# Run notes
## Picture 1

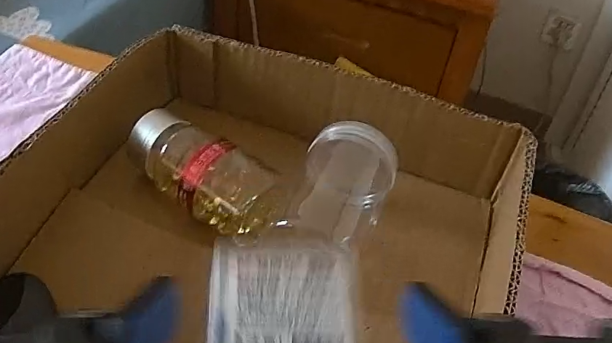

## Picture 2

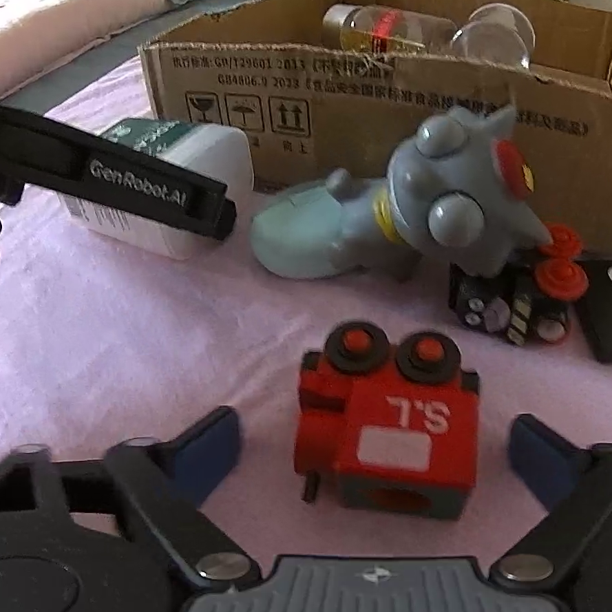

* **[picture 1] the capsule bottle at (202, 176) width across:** 4.4 centimetres
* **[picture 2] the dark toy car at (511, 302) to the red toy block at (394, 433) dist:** 7.4 centimetres
